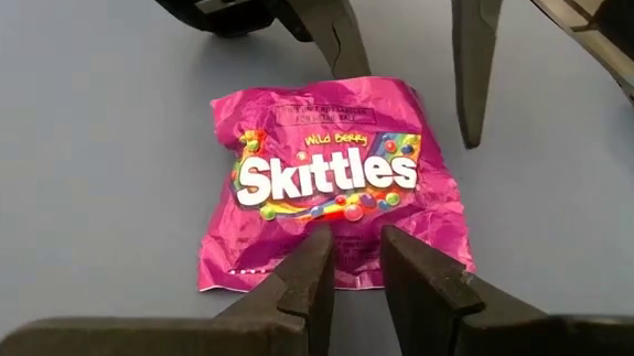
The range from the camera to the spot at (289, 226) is 0.105 m.
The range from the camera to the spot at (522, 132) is 0.156 m.
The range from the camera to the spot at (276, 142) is 0.114 m.
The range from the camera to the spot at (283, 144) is 0.114 m.
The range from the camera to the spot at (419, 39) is 0.199 m.
